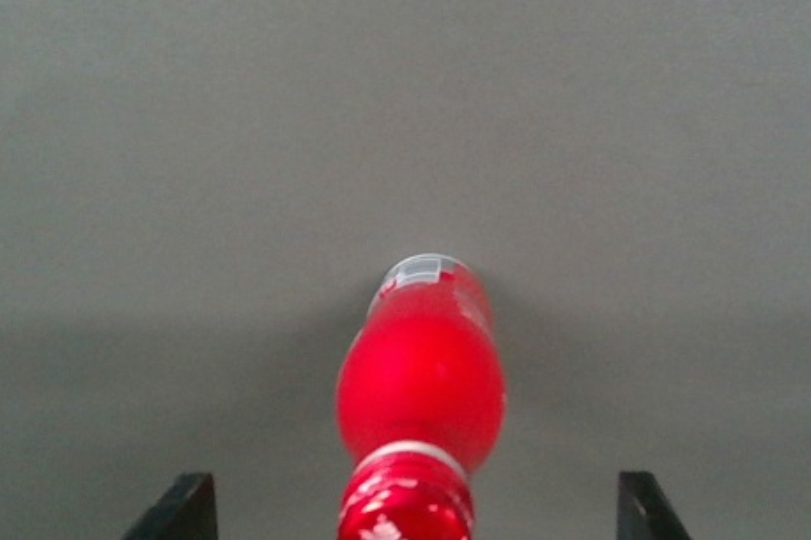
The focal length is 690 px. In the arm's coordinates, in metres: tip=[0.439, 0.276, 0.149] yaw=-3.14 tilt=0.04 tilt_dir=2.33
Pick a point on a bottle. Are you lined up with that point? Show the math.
Bottle: pixel (418, 378)
Where the gripper would land: (409, 485)
Error right in the picture: about 0.002 m
Error up in the picture: about 0.014 m
Picture right, in the arm's axes = (cos(yaw), sin(yaw)) = (cos(-3.14), sin(-3.14)) = (-1.000, -0.002)
Picture up, in the arm's axes = (-sin(yaw), cos(yaw)) = (0.002, -1.000)
Move = error right * picture right + error up * picture up = 0.002 * (-1.000, -0.002) + 0.014 * (0.002, -1.000) = (-0.002, -0.014) m
Target = tip + move = (0.439, 0.276) + (-0.002, -0.014) = (0.437, 0.262) m
Distance to move = sqrt((-0.002)^2 + (-0.014)^2) = 0.014 m
Lined up (within 0.02 m)? 0.014 < 0.02, so yes
